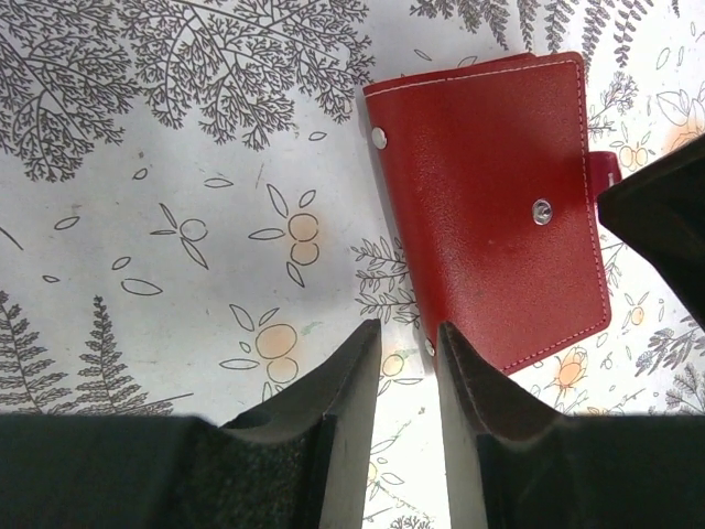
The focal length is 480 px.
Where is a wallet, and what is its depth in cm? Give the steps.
Location: (497, 176)
Opposite edges: (471, 65), (550, 354)
Span in pixels = √((550 − 471)² + (354 − 65)²) = 300 px
Physical span ≈ 10.5 cm
Depth = focal length × physical span / span in pixels = 480 × 10.5 / 300 = 16.8 cm
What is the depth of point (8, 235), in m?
0.114
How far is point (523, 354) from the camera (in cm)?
17.2
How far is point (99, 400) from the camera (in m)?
0.128
